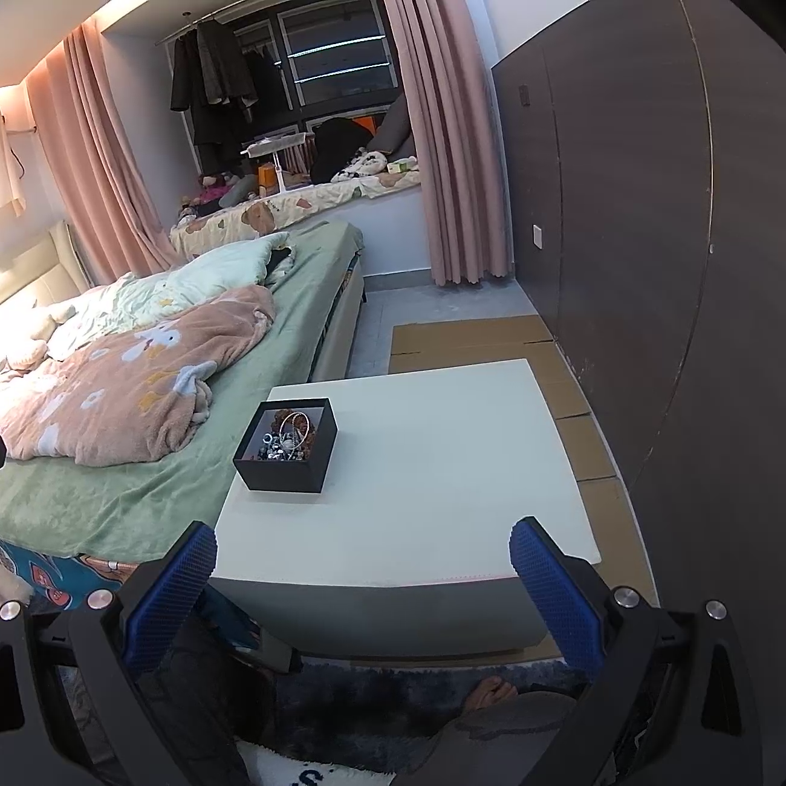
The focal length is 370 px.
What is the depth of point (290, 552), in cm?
39.7
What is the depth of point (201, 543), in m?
0.100
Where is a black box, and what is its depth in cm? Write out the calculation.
Position in the image: (263, 476)
Edges: (240, 443), (333, 446)
Span in the image = √((333 - 240)² + (446 - 443)²) = 93 px
Physical span ≈ 12.5 cm
Depth = focal length × physical span / span in the image = 370 × 12.5 / 93 = 49.7 cm
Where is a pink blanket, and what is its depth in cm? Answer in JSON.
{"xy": [128, 399], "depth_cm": 59.7}
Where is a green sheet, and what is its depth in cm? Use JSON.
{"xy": [48, 506], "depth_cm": 53.7}
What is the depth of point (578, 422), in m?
1.008
